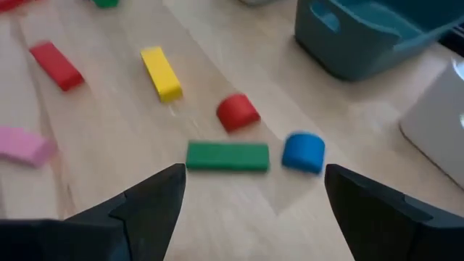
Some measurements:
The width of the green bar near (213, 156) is 2.5 cm.
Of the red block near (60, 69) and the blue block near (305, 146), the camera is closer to the blue block.
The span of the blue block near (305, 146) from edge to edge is 3.5 cm.
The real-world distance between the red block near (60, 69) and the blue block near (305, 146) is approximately 26.9 cm.
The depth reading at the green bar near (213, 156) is 20.8 cm.
